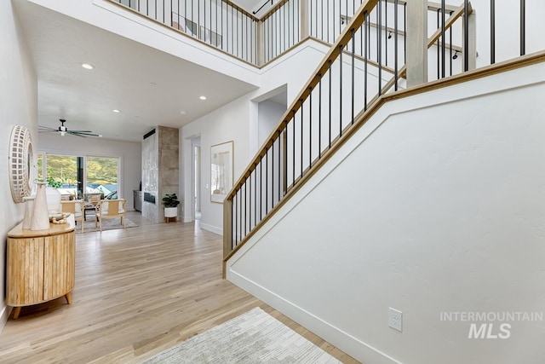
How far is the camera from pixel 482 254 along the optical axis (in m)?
1.09

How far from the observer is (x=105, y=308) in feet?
7.21

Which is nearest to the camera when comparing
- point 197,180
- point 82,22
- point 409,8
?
point 409,8

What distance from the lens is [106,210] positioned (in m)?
5.57

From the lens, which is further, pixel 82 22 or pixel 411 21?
pixel 82 22

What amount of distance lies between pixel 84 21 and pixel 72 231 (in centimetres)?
222

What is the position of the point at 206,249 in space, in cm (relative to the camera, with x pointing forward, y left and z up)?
(407, 116, -118)

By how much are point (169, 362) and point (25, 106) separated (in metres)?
3.39

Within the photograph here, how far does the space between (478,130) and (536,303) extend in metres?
0.77

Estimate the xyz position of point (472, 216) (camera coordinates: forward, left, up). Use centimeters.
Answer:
(112, -97, -17)

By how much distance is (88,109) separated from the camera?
5395 mm

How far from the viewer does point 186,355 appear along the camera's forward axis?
1.59 meters

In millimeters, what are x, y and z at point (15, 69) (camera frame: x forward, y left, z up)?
(2273, 2523, 1104)

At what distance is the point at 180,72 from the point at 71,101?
2.99 m

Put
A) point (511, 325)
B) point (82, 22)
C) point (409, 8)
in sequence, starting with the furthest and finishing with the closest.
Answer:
point (82, 22) > point (409, 8) > point (511, 325)

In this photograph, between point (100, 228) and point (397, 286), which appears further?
point (100, 228)

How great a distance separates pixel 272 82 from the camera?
4004 millimetres

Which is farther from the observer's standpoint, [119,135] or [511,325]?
[119,135]

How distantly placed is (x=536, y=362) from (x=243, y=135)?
4.33 meters

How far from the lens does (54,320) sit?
2.00 meters

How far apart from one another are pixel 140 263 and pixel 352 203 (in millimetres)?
3189

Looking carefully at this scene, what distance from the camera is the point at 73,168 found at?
8523mm

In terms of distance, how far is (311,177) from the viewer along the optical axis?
72.9 inches
